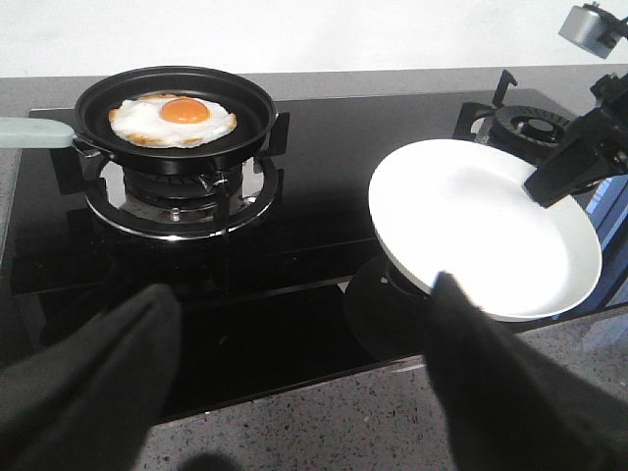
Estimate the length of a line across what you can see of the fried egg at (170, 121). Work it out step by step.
Physical size ~ 10.7 cm
Endpoints: (109, 121), (235, 121)
Apparent size = 235 - 109 = 126 px
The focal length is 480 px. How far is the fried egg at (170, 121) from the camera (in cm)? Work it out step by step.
Distance = focal length * physical size / apparent size = 480 * 10.7 / 126 = 40.8 cm
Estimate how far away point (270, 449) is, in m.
0.285
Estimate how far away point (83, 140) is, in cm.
35.8
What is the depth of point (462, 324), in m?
0.093
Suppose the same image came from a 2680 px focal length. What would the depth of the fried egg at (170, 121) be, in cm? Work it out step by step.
Distance = focal length * physical size / apparent size = 2680 * 10.7 / 126 = 227.6 cm
